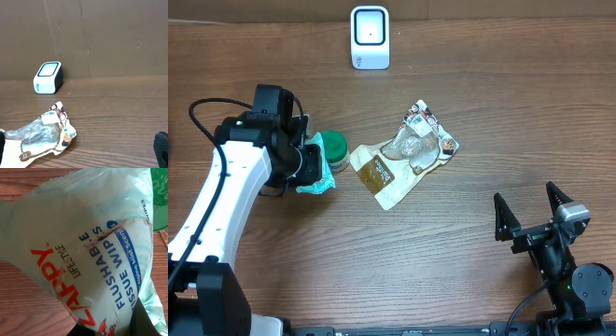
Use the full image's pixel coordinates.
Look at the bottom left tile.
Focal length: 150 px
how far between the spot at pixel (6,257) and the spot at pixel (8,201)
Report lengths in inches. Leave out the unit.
2.4
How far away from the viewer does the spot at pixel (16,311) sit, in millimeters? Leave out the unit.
212
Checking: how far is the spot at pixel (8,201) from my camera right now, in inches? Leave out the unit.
6.7
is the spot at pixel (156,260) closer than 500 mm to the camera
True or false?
true
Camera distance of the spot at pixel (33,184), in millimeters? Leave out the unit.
166
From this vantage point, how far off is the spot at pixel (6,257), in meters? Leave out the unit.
0.187
